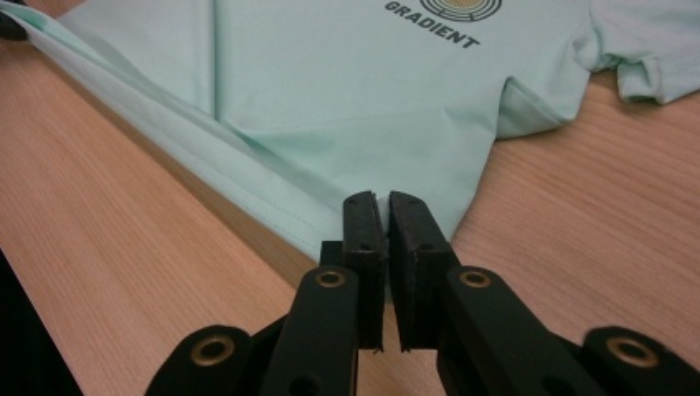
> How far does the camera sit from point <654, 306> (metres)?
about 0.13 m
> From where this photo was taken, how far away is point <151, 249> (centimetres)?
about 17 cm
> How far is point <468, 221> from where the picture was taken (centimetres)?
about 16 cm
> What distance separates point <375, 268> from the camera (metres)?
about 0.08 m
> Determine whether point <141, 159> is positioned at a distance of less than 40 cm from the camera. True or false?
true
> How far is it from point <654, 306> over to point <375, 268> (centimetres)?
about 13 cm
